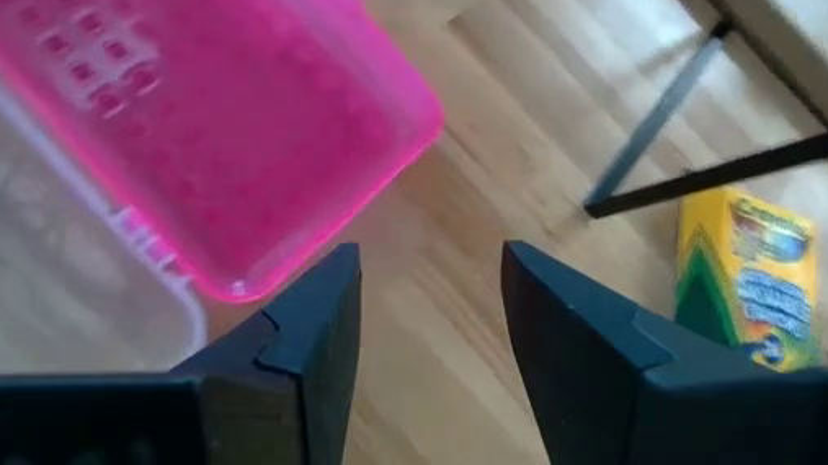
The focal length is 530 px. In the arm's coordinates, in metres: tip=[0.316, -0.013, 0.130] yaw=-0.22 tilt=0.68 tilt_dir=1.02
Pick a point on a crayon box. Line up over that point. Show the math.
Crayon box: at (747, 278)
Going straight down, the gripper lands at: (328, 299)
Error right in the image ≈ 0.225 m
Error up in the image ≈ 0.015 m
Image right, in the arm's axes = (cos(yaw), sin(yaw)) = (cos(-0.22), sin(-0.22)) = (0.976, -0.218)
Image up, in the arm's axes = (-sin(yaw), cos(yaw)) = (0.218, 0.976)
Move = error right · image right + error up · image up = 0.225 · (0.976, -0.218) + 0.015 · (0.218, 0.976) = (0.223, -0.034) m
New position = tip + move = (0.316, -0.013) + (0.223, -0.034) = (0.539, -0.047) m
Distance to move = √(0.223² + (-0.034)²) = 0.226 m
Lined up to begin with (within 0.02 m)? 0.226 ≥ 0.02, so no
